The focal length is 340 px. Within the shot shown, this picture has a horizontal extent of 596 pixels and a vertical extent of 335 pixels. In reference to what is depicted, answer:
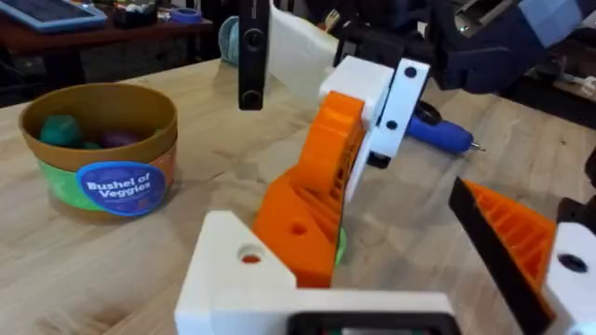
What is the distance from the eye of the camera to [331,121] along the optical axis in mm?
132

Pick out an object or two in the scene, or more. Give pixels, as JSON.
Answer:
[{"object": "bucket", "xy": [101, 150]}]

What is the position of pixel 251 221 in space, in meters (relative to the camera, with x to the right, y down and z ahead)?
(-0.046, 0.054, 0.363)

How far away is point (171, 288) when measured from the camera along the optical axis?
289mm

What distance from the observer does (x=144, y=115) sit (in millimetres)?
364

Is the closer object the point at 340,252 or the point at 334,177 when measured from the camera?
the point at 334,177

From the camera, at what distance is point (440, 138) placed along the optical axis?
530 millimetres

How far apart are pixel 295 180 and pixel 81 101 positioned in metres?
0.32

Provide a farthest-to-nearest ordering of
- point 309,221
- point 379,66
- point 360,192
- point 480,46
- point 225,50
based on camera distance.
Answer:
point 225,50, point 360,192, point 480,46, point 379,66, point 309,221

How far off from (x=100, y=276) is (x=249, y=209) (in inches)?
5.95

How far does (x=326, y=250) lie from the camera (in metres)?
0.09

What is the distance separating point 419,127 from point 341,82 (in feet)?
1.37

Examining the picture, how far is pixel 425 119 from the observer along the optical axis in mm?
542

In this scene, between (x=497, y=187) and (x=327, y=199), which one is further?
(x=497, y=187)

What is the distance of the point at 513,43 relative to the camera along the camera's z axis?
287 millimetres

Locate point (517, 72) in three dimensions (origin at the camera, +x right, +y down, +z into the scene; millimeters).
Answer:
(200, -89, 305)

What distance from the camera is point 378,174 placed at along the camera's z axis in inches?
18.37

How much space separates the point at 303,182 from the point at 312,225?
2.4cm
